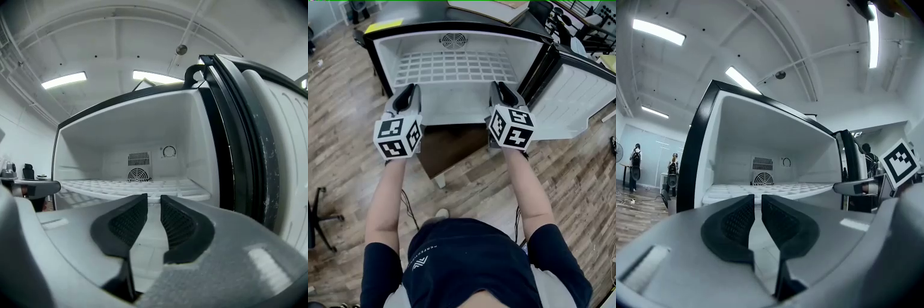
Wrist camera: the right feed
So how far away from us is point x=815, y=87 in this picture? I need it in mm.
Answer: 2023 mm.
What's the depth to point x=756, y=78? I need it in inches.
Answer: 77.9 in.
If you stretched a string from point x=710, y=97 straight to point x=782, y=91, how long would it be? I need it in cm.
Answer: 293.6 cm.
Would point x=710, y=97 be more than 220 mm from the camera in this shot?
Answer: No.
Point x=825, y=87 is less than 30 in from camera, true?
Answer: No.
